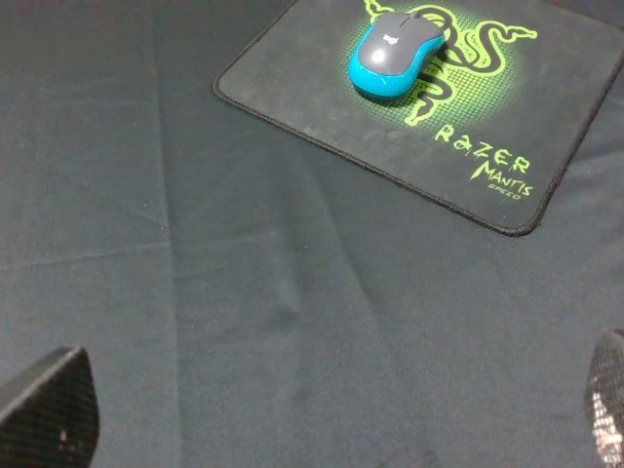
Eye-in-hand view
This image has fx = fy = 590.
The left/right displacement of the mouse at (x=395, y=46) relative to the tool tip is 5.8 cm right.
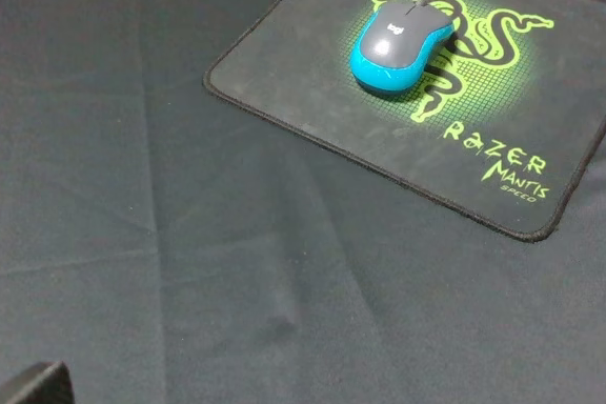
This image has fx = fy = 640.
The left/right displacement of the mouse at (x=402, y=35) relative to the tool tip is 5.9 cm right.
